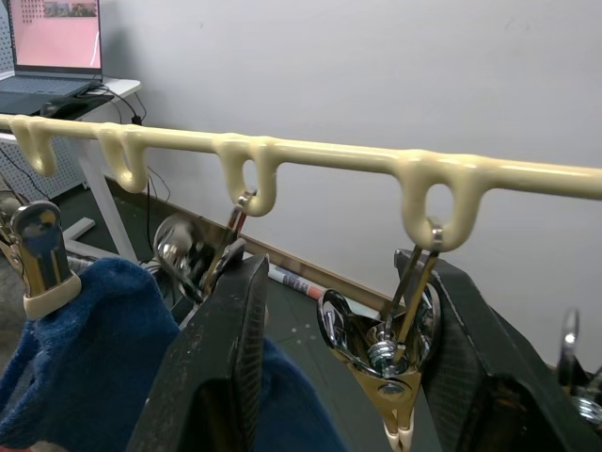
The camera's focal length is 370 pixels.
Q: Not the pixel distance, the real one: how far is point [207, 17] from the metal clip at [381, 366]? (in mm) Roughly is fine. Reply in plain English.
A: Between point [207, 17] and the metal clip at [381, 366], the distance is 987 mm.
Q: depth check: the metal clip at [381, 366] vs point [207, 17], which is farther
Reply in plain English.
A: In this photo, of the metal clip at [381, 366] and point [207, 17], the more distant one is point [207, 17].
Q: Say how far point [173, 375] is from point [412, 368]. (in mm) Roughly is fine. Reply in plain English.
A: The actual distance between point [173, 375] and point [412, 368] is close to 49 mm.
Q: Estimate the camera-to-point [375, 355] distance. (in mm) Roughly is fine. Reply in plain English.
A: The camera is separated from point [375, 355] by 83 mm.
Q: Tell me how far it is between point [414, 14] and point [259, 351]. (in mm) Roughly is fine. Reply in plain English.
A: From point [414, 14] to point [259, 351] it is 765 mm.
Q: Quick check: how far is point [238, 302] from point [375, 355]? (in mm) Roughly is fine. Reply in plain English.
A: The straight-line distance between point [238, 302] and point [375, 355] is 34 mm.
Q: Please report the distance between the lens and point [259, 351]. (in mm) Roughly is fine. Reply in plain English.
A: The depth of point [259, 351] is 81 mm.
